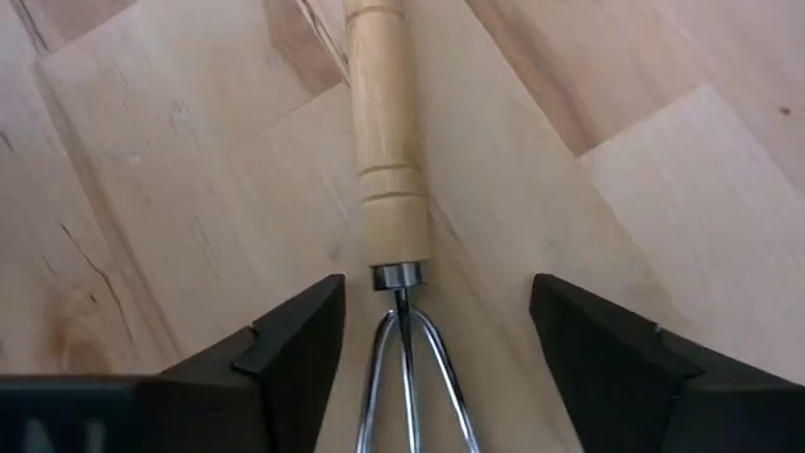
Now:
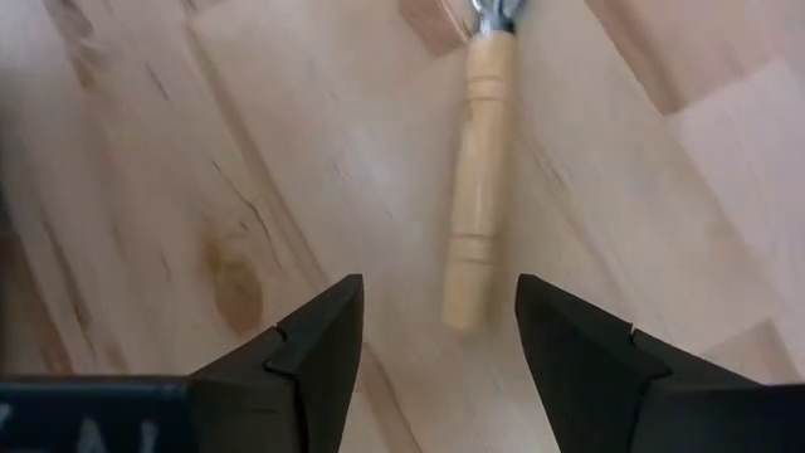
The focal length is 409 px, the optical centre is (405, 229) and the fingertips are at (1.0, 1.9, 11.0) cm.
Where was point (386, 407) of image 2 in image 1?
out of view
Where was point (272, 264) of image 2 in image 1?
[124, 344]
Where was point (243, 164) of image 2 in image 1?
[96, 226]
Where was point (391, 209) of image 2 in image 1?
[262, 275]
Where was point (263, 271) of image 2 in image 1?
[113, 352]
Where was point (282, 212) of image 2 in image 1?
[137, 280]
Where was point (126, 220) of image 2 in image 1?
out of view
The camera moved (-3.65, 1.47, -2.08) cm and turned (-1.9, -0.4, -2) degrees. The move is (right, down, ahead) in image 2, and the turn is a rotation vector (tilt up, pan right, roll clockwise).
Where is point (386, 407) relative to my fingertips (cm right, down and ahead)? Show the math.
In image 1: out of view, so can't triangulate
Depth by eye ~ 13.2 cm
Right of the camera = (x - centre x) * depth / focal length = (386 - 405) * 13.2 / 409 = -0.6 cm
Down from the camera = (y - centre y) * depth / focal length = (407 - 229) * 13.2 / 409 = 5.7 cm
From the fingertips = (right, down, depth) - fingertips = (-0.6, 5.7, 13.2) - (1.0, 1.9, 11.0) = (-1.6, 3.8, 2.2) cm
Between the fingers? no
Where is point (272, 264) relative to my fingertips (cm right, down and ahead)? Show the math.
In image 1: (124, 344)
Lens distortion: small
With the camera's turn undone = (124, 344) rotated by (1.9, 0.4, 2) degrees = (127, 319)
Disparity in x = 127 - 272 = -145 px
Pixels from centre = 127 - 405 = -278 px
Depth = (focal length * move right - pixels from centre * move ahead) / disparity = (409 * (-3.65) - (-278) * (-2.08)) / (-145) = (-1492.85 - 578.24) / (-145) = -2071.09 / (-145) = 14.3 cm
Right of the camera = (x - centre x) * depth / focal length = (272 - 405) * 14.3 / 409 = -4.7 cm
Down from the camera = (y - centre y) * depth / focal length = (264 - 229) * 14.3 / 409 = 1.2 cm
From the fingertips = (right, down, depth) - fingertips = (-4.7, 1.2, 14.3) - (1.0, 1.9, 11.0) = (-5.7, -0.7, 3.3) cm
Between the fingers? no
